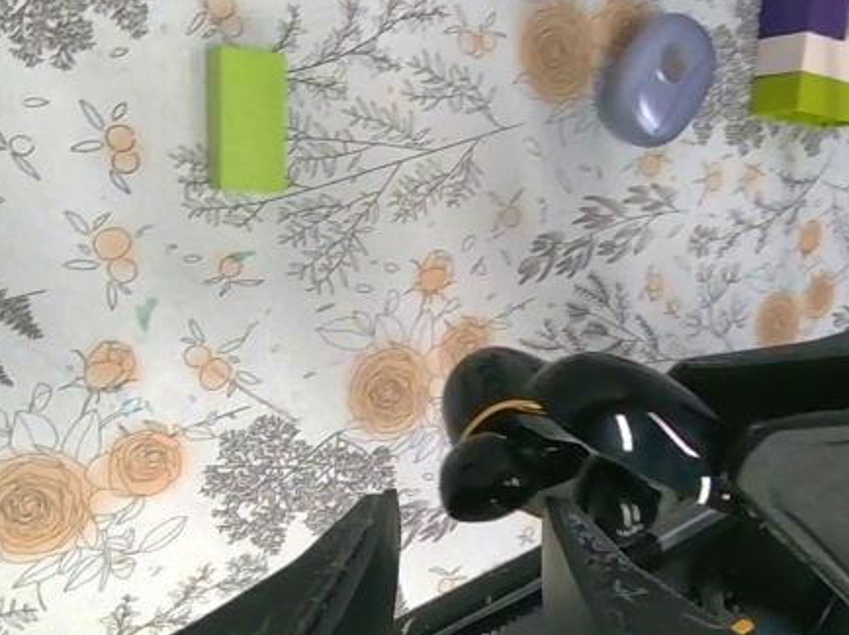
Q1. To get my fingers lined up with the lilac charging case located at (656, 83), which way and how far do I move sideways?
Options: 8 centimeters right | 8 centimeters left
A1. 8 centimeters right

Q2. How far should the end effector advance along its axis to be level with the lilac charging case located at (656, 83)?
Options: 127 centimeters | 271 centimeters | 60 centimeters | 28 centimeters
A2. 28 centimeters

